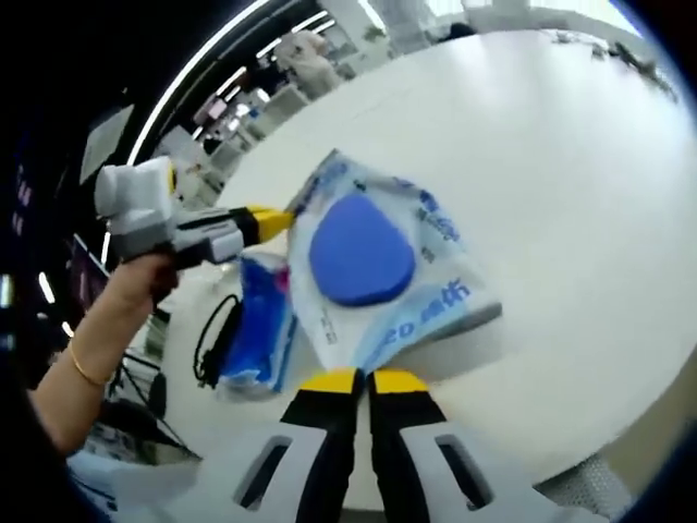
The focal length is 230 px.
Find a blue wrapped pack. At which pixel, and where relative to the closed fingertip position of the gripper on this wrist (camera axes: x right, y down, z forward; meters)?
[256,327], offset (-0.113, 0.006, 0.077)

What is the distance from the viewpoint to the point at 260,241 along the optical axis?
0.677ft

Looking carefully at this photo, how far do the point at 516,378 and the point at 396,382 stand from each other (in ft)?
0.240

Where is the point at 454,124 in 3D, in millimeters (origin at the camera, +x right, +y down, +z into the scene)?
(120, -179, 236)

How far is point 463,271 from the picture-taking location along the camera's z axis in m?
0.117

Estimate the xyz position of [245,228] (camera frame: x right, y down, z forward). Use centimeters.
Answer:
(-10.4, -3.4, 18.9)

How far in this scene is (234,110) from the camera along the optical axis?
2.456 meters

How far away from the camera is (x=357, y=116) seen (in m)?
0.414

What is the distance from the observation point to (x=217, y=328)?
279 mm

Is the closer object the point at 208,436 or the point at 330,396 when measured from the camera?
the point at 330,396

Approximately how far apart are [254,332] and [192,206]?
12.263 feet

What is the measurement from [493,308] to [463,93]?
357 mm

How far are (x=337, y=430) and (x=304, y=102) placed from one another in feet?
7.931

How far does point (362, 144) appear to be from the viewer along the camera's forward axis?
0.324 meters

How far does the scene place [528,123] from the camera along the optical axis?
6.86 inches

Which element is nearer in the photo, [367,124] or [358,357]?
[358,357]

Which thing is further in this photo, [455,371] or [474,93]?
[474,93]

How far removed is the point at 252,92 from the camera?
2.076 meters

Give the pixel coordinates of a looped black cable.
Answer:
(212, 338)
